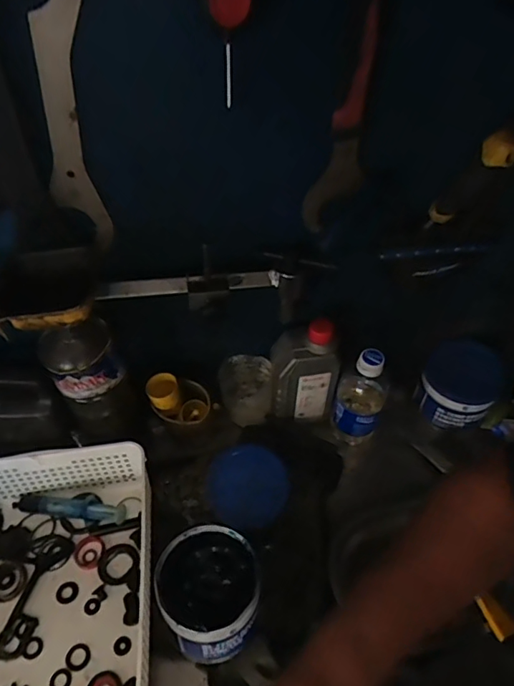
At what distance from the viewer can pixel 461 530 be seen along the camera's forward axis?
40.2 cm

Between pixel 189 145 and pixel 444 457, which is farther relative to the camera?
pixel 444 457

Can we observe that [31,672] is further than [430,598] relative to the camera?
Yes

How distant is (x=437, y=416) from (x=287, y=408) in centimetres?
20.8

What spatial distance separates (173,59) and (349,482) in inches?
20.57

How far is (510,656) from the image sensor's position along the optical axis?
0.502 meters

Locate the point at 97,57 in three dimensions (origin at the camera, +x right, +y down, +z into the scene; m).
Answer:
(-0.131, -0.235, 0.414)

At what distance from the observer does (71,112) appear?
1.379 feet

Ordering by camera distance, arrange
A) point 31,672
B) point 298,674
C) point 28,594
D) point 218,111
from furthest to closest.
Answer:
point 28,594, point 31,672, point 218,111, point 298,674

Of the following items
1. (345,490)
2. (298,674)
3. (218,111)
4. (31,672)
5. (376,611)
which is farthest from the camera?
(345,490)

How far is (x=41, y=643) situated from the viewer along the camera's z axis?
0.509m

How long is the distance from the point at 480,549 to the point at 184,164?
0.420 metres

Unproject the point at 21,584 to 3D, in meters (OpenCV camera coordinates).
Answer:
(-0.259, 0.266, 0.553)

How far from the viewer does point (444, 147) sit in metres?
0.584

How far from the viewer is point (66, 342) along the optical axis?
1.652 feet

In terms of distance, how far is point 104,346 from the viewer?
52.3cm

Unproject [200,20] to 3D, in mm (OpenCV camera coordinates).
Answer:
(-42, -241, 376)

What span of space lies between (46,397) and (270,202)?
1.050ft

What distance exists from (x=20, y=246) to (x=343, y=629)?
1.376 ft

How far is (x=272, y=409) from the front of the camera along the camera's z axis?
2.202ft

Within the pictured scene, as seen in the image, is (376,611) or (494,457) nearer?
(376,611)

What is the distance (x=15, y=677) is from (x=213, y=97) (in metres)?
0.570

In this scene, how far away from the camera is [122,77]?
42.5cm
